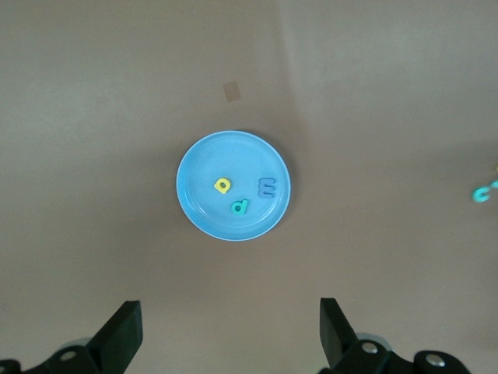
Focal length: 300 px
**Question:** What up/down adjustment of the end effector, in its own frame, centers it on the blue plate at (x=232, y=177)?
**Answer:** 5.3 cm up

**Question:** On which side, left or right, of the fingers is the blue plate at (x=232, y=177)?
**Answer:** left

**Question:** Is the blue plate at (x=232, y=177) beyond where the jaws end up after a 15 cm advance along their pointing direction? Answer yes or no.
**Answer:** yes

